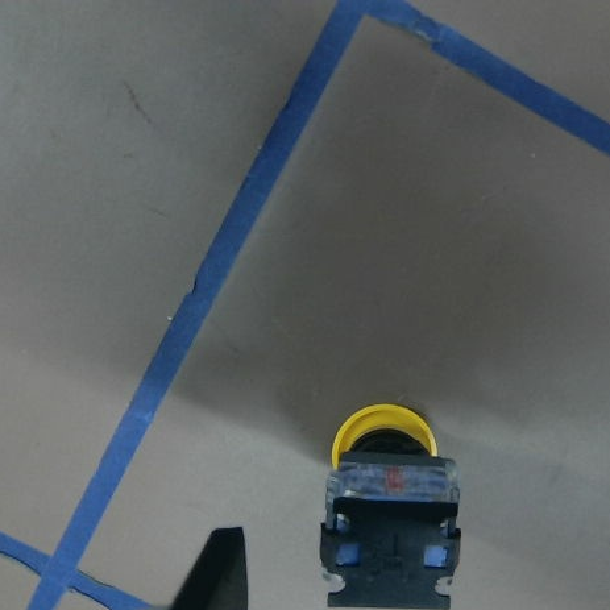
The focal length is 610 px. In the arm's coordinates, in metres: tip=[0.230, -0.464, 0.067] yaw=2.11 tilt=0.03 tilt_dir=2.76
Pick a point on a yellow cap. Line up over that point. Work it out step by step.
Yellow cap: pixel (381, 415)
Where the gripper would land: (427, 537)
Gap right in the picture ≈ -0.010 m
Gap up in the picture ≈ 0.016 m
Picture right, in the arm's axes = (cos(yaw), sin(yaw)) = (cos(2.11), sin(2.11)) = (-0.513, 0.858)
Picture up, in the arm's axes = (-sin(yaw), cos(yaw)) = (-0.858, -0.513)
Move = gap right × picture right + gap up × picture up = -0.010 × (-0.513, 0.858) + 0.016 × (-0.858, -0.513) = (-0.009, -0.017) m
New position = tip + move = (0.230, -0.464) + (-0.009, -0.017) = (0.221, -0.481) m
Distance to move = √((-0.009)² + (-0.017)²) = 0.019 m
Lined up before the move (within 0.02 m)? 0.019 < 0.02, so yes
